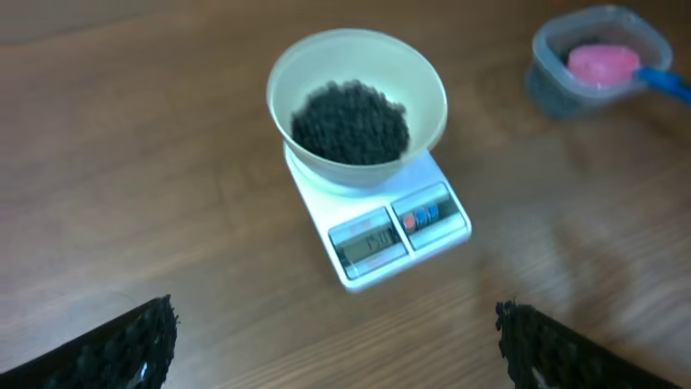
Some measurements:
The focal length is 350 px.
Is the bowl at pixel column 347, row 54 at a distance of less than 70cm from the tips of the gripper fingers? yes
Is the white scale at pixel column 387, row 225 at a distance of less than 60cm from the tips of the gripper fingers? yes
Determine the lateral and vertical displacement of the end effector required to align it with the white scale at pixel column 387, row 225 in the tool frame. 4.2cm right / 11.4cm down
